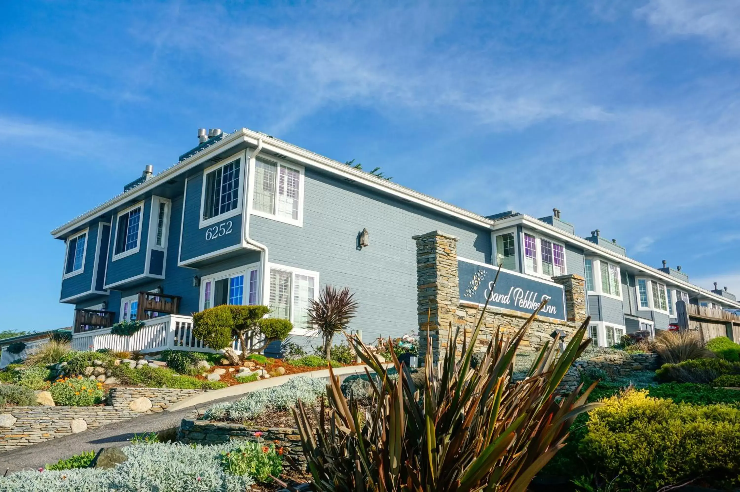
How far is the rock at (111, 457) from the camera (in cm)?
623.4
